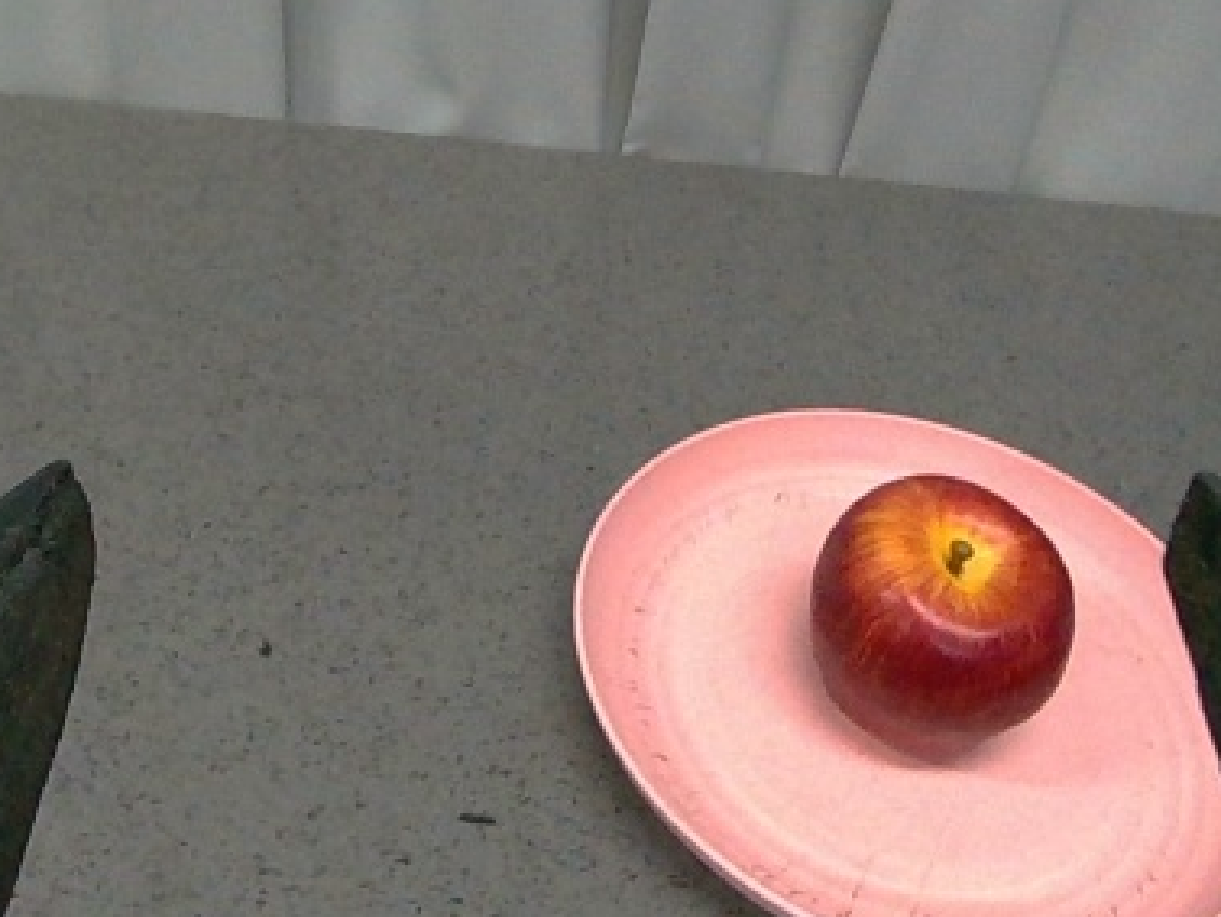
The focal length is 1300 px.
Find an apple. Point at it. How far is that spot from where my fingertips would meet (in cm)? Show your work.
Where the fingertips would meet: at (630, 510), depth ≈ 10.2 cm
Apple: at (944, 604), depth ≈ 38.4 cm
Forward = object depth - fingertip depth = 38.4 - 10.2 = 28.2 cm
Right of the fingertips ≈ 12.2 cm
Down from the fingertips ≈ 7.9 cm
Straight-line distance = √(forward² + right² + down²) = √(28.2² + 12.2² + 7.9²) = 31.7 cm
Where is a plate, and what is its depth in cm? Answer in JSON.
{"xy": [1054, 857], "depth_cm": 38.4}
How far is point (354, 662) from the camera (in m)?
0.44
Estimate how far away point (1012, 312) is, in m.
0.65
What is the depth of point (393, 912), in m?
0.36
